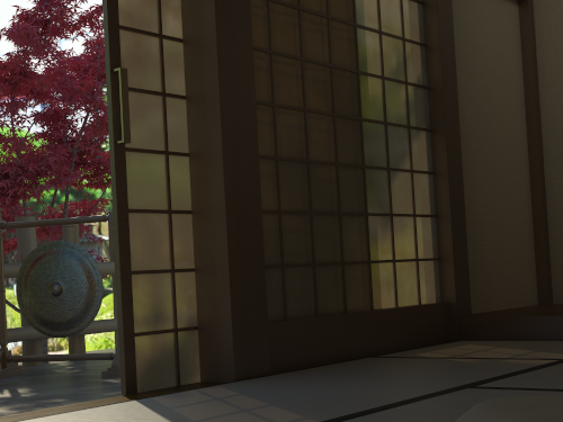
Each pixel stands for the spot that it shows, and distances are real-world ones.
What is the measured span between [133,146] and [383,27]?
6.72ft

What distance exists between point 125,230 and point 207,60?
32.8 inches

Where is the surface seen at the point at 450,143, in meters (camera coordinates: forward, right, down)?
(5.90, 0.98, -0.39)

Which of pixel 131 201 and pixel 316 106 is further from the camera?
pixel 316 106

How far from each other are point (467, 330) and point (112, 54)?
2.82m

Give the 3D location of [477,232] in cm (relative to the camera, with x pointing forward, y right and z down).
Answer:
(627, 121, 13)

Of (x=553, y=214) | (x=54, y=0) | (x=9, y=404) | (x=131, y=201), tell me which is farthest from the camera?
(x=54, y=0)

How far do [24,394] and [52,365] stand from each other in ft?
5.81

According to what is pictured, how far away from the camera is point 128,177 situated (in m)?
4.02

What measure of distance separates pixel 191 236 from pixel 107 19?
985mm

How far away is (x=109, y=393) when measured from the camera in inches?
191

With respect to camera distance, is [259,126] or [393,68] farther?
[393,68]

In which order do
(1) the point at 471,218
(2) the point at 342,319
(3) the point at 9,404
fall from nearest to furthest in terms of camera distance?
(3) the point at 9,404 < (2) the point at 342,319 < (1) the point at 471,218

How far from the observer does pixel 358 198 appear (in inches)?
205

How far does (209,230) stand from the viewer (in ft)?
13.9

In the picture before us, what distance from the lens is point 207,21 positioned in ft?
14.0

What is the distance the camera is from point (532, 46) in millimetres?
7002

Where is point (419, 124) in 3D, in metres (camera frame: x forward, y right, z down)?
(5.81, 0.79, -0.50)

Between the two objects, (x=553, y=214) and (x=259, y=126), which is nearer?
(x=259, y=126)

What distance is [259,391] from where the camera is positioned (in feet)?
12.2

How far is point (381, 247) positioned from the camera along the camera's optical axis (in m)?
5.36

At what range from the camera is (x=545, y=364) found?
4.24 meters

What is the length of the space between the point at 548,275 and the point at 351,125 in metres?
2.41
